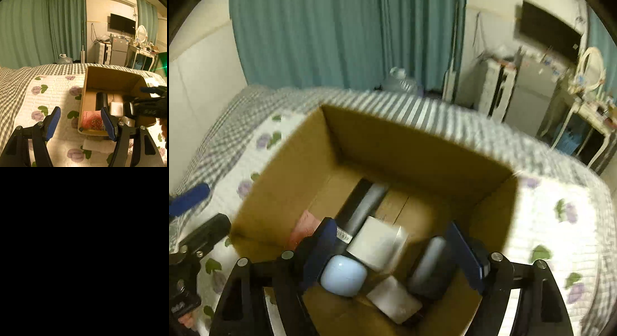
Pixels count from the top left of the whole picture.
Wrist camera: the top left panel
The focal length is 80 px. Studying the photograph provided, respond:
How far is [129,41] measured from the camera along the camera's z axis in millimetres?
1648

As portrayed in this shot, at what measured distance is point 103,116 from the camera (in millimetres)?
105

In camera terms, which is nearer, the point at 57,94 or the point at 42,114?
the point at 42,114

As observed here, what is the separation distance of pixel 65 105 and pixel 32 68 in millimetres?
399

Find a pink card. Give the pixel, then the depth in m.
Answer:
(92, 121), 0.219 m

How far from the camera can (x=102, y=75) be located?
26.6cm

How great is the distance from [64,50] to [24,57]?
1283mm

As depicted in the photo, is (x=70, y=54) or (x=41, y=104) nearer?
(x=41, y=104)

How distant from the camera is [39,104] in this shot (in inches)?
9.82

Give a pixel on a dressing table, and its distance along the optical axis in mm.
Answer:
(143, 52), 1407 mm

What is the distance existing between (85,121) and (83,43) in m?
2.057

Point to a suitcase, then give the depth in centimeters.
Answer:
(103, 53), 158.5 centimeters

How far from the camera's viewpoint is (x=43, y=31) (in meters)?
1.274

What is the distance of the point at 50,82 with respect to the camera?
0.322 m

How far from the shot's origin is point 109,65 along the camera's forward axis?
46.8 centimetres

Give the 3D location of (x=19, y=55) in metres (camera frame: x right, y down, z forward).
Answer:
(-0.892, -0.413, 0.787)

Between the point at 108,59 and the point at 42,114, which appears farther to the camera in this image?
the point at 108,59

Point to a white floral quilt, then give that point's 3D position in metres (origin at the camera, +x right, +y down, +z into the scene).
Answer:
(52,97), at (-0.117, 0.052, 0.277)

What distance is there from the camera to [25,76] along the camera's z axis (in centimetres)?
38.3

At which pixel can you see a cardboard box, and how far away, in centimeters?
(109, 77), 27.0 centimeters

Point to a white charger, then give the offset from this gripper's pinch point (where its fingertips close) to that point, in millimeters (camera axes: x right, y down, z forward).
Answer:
[116, 109], offset (118, 44, 113)

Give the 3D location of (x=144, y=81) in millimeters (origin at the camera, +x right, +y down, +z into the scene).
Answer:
(226, -12, 228)

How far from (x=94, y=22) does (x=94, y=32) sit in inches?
11.94
